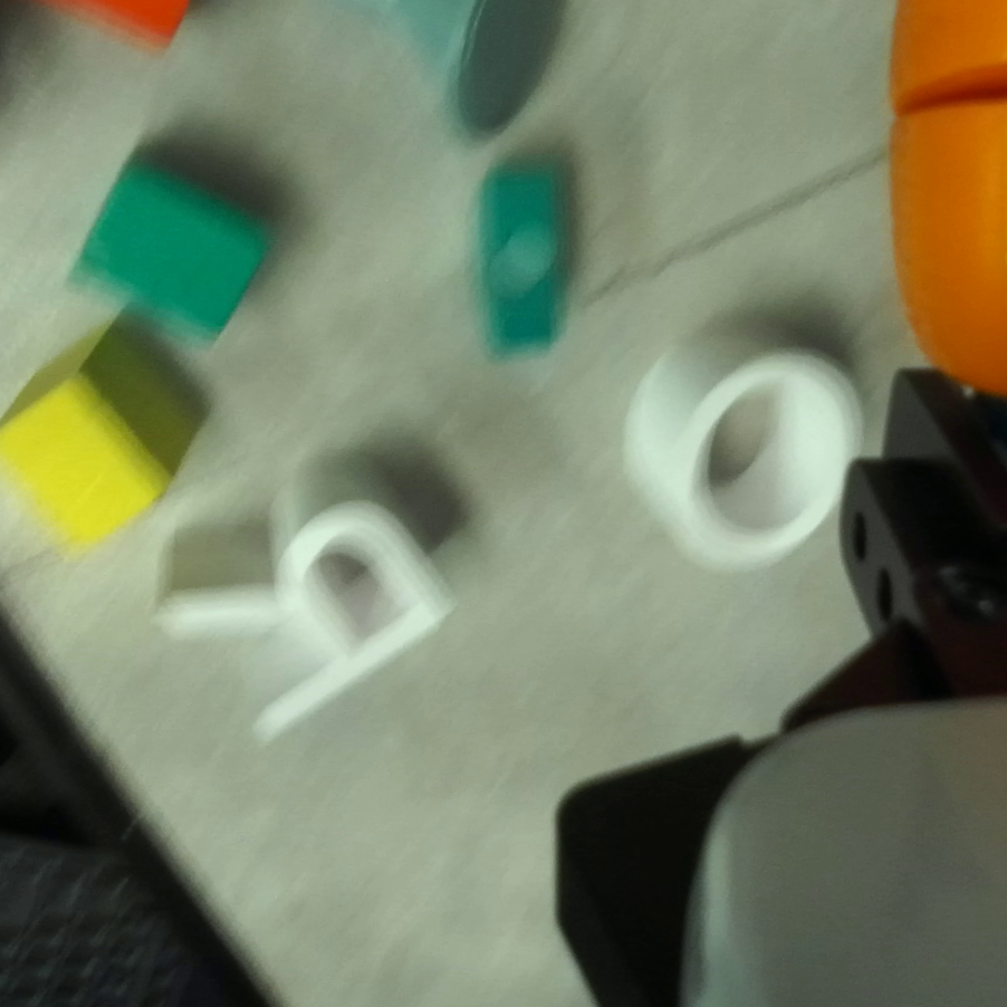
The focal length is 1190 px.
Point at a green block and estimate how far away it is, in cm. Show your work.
Pixel: (175, 247)
Opposite edges: (101, 212), (246, 289)
Size in the image = √((246 − 101)² + (289 − 212)²) = 164 px
True size ≈ 4.1 cm
Depth = focal length × true size / size in the image = 1190 × 4.1 / 164 = 29.8 cm
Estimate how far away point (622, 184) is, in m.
0.37
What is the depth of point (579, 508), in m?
0.41
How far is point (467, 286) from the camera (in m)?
0.37
